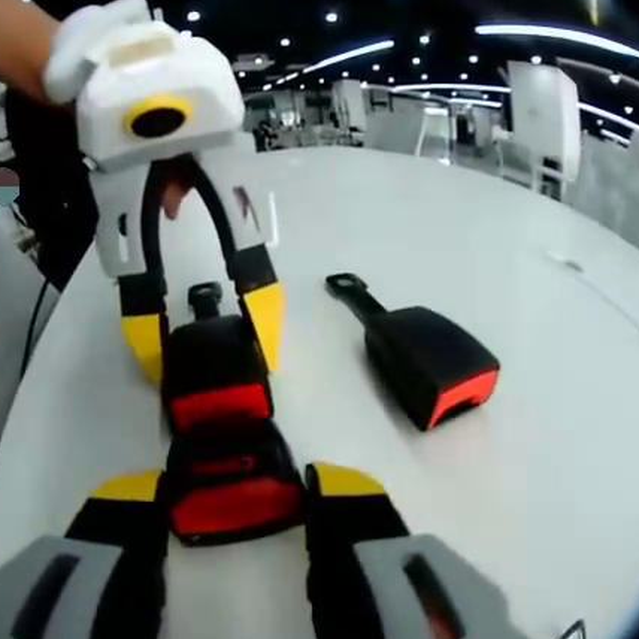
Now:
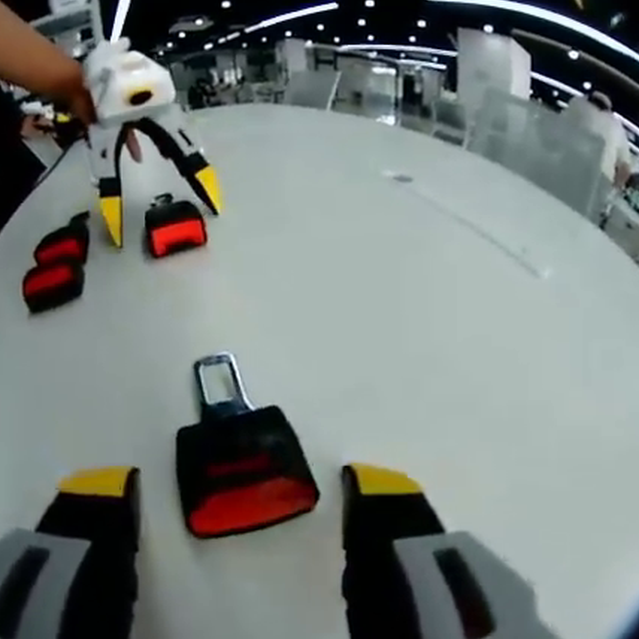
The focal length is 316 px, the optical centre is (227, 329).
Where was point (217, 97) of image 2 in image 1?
[279, 140]
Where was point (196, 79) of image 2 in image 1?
[258, 121]
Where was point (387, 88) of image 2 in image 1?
[441, 130]
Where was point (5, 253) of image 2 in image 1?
[75, 336]
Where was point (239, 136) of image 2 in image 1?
[359, 186]
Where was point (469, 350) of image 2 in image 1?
out of view
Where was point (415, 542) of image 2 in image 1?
on the gripper
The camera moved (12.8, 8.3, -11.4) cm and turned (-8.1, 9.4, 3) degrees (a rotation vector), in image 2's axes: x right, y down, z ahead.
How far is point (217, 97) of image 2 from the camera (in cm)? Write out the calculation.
Same point in image 1: (279, 140)
Lens distortion: too large to triangulate
Depth ≈ 468.2 cm
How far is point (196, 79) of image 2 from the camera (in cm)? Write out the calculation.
Same point in image 1: (258, 121)
Lens distortion: too large to triangulate
Depth ≈ 457.5 cm
